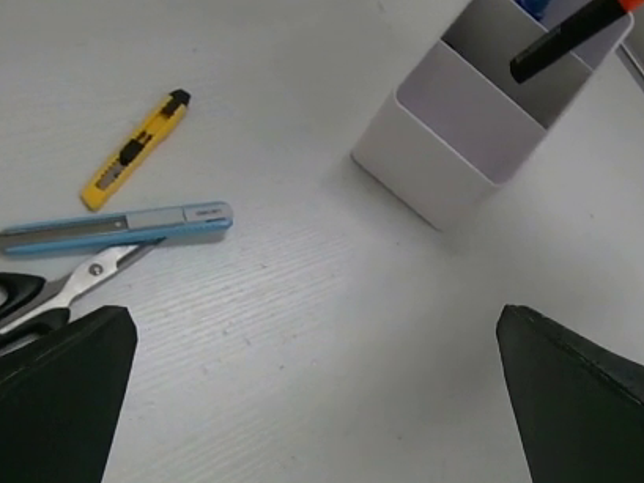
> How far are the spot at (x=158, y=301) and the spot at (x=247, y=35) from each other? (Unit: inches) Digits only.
8.6
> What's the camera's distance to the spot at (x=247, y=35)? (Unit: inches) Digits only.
18.1
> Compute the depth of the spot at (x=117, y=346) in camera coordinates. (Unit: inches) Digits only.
5.6
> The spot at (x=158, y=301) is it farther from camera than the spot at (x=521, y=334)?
Yes
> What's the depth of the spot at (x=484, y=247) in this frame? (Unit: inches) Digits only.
17.9
